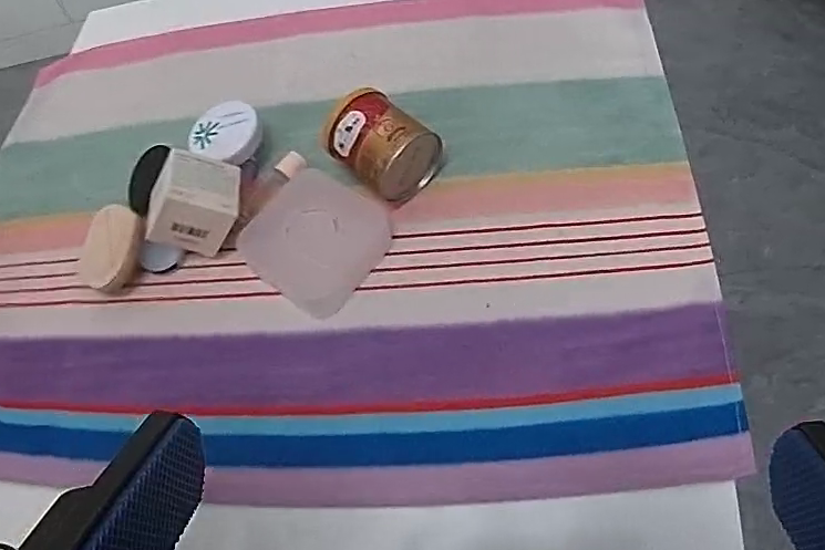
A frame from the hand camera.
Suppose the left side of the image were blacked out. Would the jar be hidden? Yes
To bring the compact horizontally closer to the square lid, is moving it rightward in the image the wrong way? No
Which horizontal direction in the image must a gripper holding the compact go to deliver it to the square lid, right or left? Right
